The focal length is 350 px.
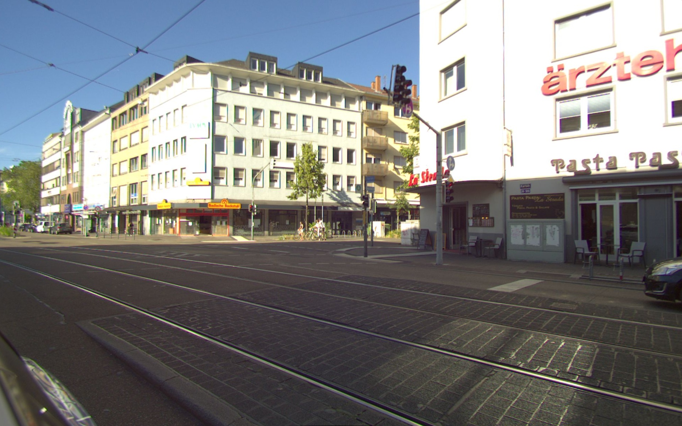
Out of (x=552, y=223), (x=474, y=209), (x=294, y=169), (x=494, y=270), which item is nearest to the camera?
(x=494, y=270)

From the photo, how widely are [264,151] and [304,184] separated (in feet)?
20.6

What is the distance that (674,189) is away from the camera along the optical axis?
11.7 metres

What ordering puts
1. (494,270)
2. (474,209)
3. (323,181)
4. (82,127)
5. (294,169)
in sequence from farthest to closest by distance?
(82,127) > (294,169) > (323,181) > (474,209) > (494,270)

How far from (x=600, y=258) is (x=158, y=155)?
131ft

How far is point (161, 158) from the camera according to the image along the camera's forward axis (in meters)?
39.3

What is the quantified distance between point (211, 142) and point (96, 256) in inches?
824

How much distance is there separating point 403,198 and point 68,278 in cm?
3230

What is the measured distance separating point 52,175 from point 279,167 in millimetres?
62679

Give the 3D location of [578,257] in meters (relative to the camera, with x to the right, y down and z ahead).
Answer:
(9.18, 1.70, 13.40)

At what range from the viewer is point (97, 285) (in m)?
7.90

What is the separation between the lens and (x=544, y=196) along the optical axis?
14251 mm

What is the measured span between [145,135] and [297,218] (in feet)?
70.5

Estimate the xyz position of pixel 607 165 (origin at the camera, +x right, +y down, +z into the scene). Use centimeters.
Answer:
(989, -165, 1290)

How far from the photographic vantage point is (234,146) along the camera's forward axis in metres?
35.5

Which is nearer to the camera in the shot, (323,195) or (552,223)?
(552,223)

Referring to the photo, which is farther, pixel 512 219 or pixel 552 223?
pixel 512 219

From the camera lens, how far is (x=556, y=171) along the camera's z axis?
1400cm

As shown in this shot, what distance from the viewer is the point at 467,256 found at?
51.8 feet

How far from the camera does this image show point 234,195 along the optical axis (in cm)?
3516

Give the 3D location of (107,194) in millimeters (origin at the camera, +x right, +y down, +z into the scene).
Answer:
(-32717, -2359, 50769)

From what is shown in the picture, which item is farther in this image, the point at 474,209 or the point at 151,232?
the point at 151,232

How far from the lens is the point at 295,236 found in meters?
31.0
